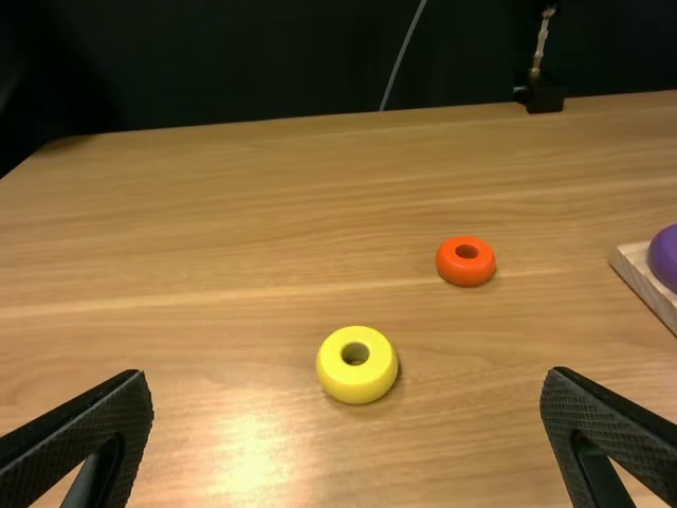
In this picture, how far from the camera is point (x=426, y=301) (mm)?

298 mm

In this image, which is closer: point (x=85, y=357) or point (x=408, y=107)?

point (x=85, y=357)

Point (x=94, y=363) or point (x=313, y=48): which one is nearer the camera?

point (x=94, y=363)

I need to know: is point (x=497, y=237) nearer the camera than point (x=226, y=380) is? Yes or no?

no

